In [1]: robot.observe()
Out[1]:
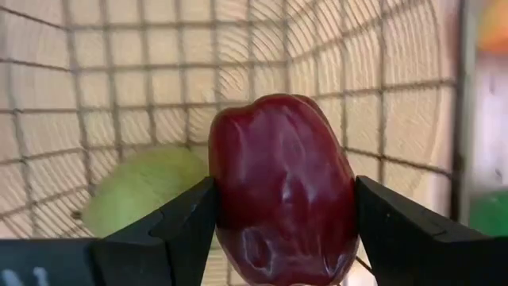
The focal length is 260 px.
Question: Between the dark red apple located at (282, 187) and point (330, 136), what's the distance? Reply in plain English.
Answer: Approximately 1.1 inches.

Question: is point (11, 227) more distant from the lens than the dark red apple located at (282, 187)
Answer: Yes.

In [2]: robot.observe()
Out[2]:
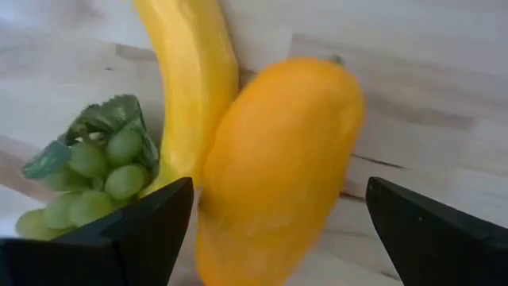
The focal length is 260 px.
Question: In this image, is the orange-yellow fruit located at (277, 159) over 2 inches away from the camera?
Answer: Yes.

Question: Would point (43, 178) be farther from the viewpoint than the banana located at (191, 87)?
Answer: Yes.

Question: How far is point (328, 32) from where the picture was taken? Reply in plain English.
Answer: 5.2 inches or so.

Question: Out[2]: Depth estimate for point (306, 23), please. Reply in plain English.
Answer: It's roughly 5.3 inches from the lens.

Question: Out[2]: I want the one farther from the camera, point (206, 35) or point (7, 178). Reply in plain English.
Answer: My answer is point (7, 178).

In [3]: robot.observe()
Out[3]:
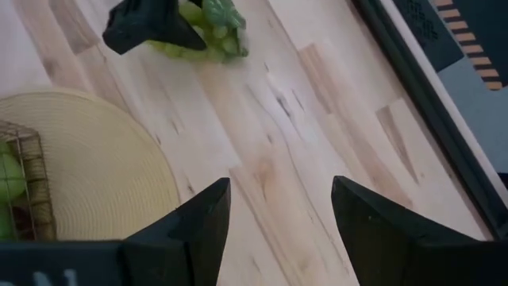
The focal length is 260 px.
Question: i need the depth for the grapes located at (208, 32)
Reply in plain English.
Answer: Somewhere near 12.6 inches.

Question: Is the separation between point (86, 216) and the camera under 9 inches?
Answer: No.

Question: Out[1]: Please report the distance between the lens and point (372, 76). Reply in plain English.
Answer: About 7.9 inches.

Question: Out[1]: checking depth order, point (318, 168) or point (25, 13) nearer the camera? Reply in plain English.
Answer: Point (318, 168), by the look of it.

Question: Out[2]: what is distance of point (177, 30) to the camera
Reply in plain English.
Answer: Roughly 4.9 inches from the viewpoint.

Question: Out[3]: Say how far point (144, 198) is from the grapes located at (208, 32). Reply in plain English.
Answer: It comes to 8.9 inches.

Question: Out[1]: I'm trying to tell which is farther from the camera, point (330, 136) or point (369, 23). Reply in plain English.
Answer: Point (369, 23) is more distant.

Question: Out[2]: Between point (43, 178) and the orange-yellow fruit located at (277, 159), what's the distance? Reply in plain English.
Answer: Straight line: 5.6 inches.

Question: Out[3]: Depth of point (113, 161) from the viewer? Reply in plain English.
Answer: The camera is 13.1 inches from point (113, 161).

